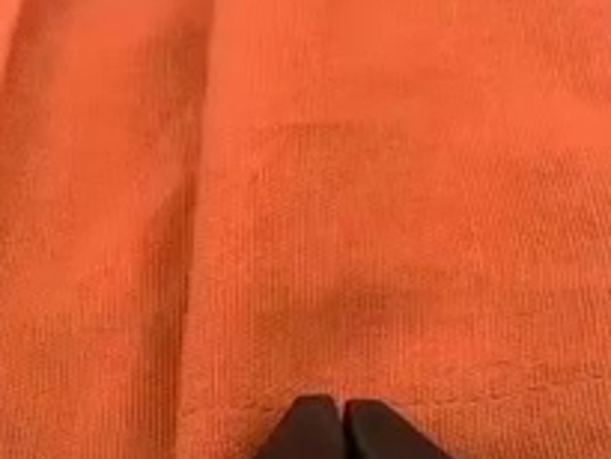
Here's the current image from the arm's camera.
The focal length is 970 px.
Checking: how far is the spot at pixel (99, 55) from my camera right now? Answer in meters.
0.166
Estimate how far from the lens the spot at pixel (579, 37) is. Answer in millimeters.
134
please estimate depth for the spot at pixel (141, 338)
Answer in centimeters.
13.8
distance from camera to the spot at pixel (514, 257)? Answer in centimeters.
11.8
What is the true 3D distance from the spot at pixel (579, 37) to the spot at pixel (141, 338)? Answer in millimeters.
74
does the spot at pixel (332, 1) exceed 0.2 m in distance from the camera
no
